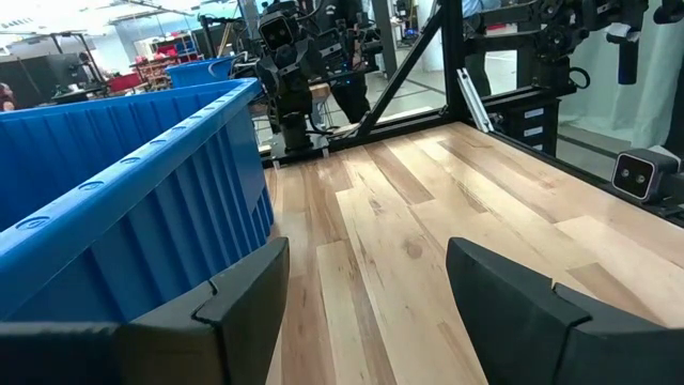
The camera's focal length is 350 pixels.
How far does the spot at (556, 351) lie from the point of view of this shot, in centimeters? The depth is 6.1 centimeters.
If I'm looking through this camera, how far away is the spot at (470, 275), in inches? Approximately 3.6 inches.
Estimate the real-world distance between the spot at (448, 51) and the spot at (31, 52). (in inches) About 220.2 inches, straight-line.
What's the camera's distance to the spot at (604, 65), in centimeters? The camera is 266.2 centimeters from the spot at (604, 65).
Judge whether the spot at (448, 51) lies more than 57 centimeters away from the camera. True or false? True.
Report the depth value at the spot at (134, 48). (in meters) Its depth is about 4.397 meters.
